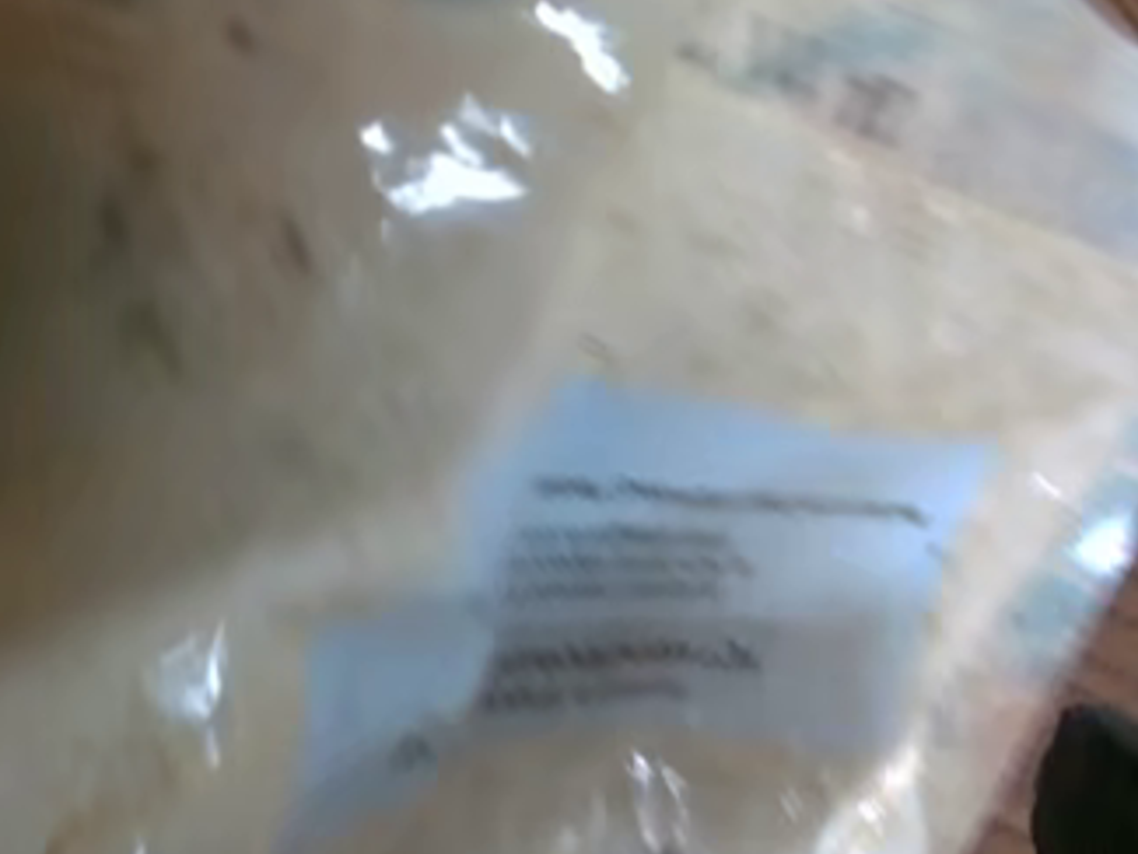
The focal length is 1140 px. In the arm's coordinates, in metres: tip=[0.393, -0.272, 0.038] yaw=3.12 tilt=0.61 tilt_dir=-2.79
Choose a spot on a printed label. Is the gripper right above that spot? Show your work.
Printed label: at (723, 575)
Going straight down, the gripper lands at: (276, 558)
Error right in the picture ≈ 0.068 m
Error up in the picture ≈ -0.019 m
Picture right, in the arm's axes = (cos(yaw), sin(yaw)) = (cos(3.12), sin(3.12)) = (-1.000, 0.022)
Picture up, in the arm's axes = (-sin(yaw), cos(yaw)) = (-0.022, -1.000)
Move = error right × picture right + error up × picture up = 0.068 × (-1.000, 0.022) + (-0.019) × (-0.022, -1.000) = (-0.068, 0.020) m
New position = tip + move = (0.393, -0.272) + (-0.068, 0.020) = (0.325, -0.252) m
Distance to move = √((-0.068)² + 0.020²) = 0.071 m
Lined up (within 0.02 m)? 0.071 ≥ 0.02, so no
